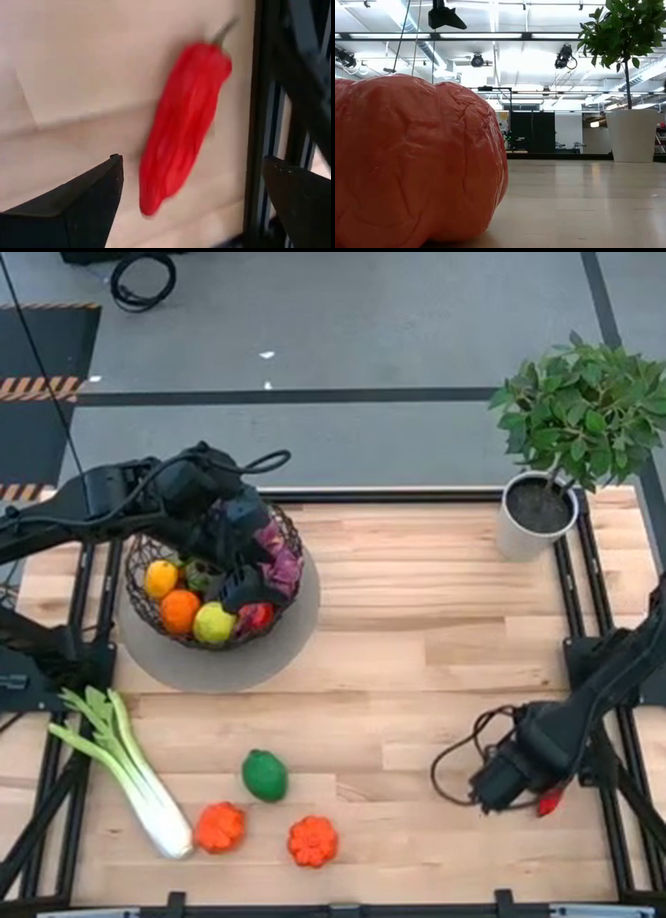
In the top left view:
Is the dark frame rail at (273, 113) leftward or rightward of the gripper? right
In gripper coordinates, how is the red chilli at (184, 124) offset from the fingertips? 0.2 inches to the left, then 0.2 inches up, then 1.6 inches forward
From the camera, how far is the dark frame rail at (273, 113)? about 7.6 inches
